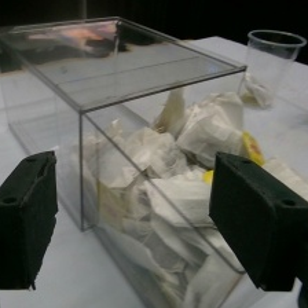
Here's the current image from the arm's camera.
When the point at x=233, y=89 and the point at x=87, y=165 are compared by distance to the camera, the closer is the point at x=87, y=165.
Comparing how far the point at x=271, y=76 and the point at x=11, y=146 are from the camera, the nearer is the point at x=11, y=146.
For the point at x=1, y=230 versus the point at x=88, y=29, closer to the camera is the point at x=1, y=230.
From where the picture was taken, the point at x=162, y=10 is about 177.0cm away.
